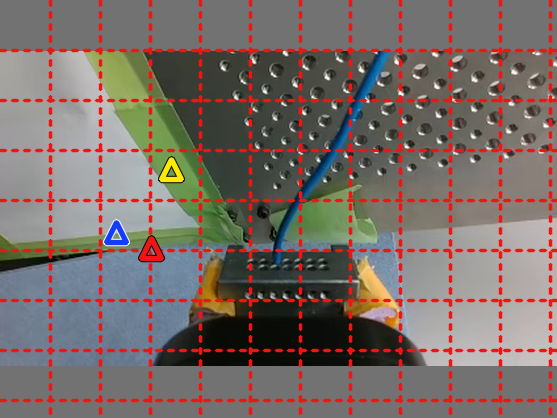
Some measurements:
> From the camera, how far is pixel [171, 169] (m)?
0.317 m or so.
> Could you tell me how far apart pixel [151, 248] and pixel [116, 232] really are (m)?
0.039 m or so.
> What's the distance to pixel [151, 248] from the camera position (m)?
About 0.421 m from the camera.
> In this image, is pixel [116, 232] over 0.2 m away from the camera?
yes
